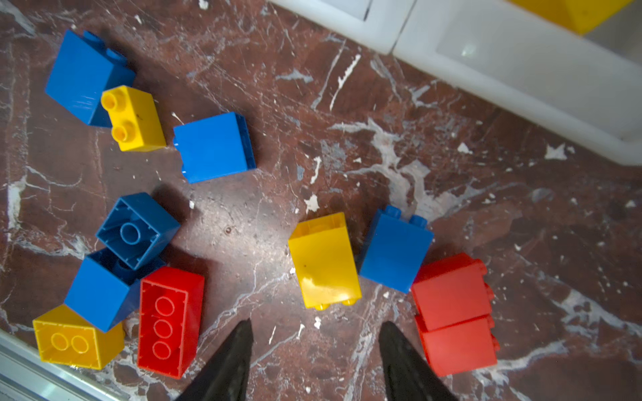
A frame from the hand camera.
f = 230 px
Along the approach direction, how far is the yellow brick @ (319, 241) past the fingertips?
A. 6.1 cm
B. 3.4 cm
B. 3.4 cm

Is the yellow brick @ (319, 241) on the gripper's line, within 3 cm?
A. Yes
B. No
A. Yes

